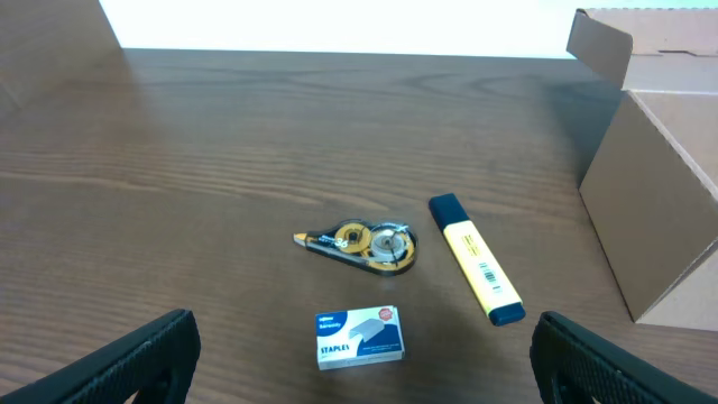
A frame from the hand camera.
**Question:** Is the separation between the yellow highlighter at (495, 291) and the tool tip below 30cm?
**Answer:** yes

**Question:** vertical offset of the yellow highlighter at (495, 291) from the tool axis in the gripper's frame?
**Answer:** down: 8.8cm

